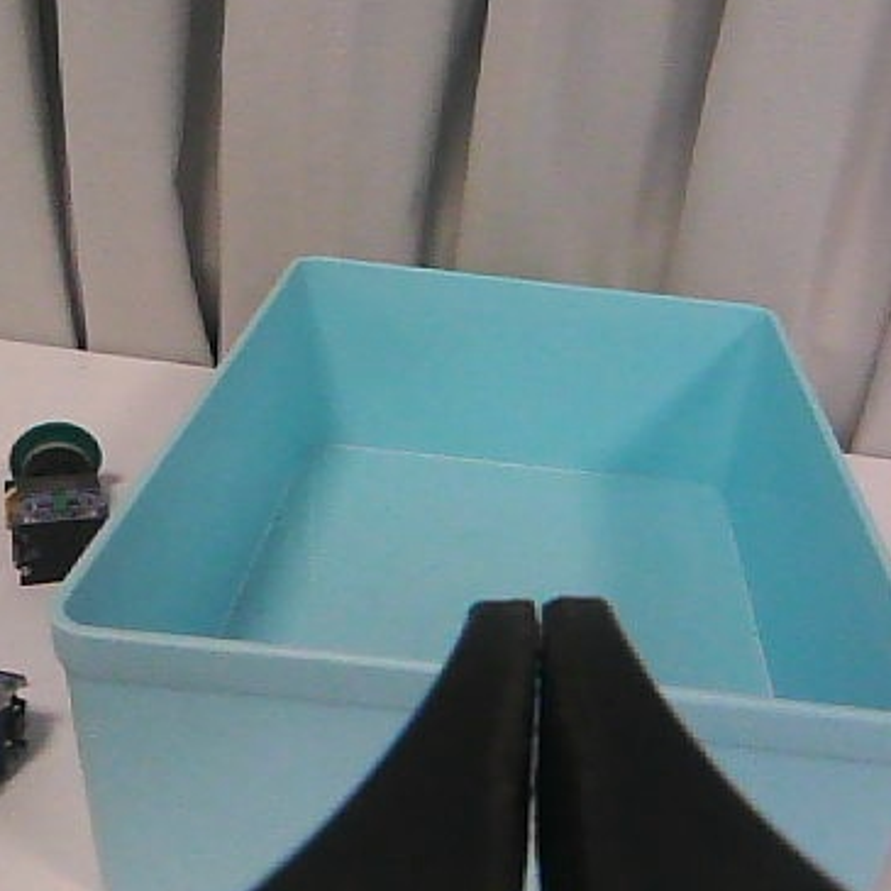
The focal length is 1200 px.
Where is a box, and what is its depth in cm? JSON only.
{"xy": [413, 447], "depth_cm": 61.1}
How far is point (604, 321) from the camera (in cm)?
58.7
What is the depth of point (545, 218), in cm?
64.0
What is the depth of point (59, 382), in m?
0.650
